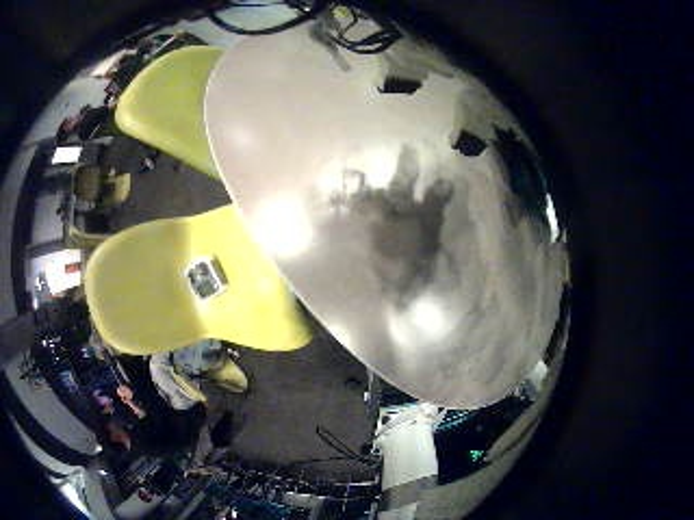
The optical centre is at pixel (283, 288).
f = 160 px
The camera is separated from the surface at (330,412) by 42 inches.
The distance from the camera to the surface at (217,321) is 24 inches.
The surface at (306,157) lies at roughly 4 inches from the camera.
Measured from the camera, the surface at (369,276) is 4 inches away.
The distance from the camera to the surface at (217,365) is 46 inches.
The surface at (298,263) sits 5 inches from the camera.
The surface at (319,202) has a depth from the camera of 4 inches.
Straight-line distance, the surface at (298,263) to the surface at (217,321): 22 inches.
